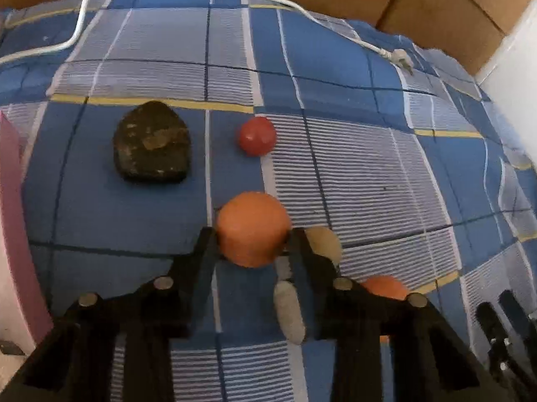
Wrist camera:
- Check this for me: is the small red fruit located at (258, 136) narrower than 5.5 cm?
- yes
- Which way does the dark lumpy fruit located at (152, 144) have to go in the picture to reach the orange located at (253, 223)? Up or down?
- down
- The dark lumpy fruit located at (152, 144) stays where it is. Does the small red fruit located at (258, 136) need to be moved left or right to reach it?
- left
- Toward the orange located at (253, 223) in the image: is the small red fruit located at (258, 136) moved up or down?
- down
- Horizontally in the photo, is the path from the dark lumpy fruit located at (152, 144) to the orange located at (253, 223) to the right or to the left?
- right
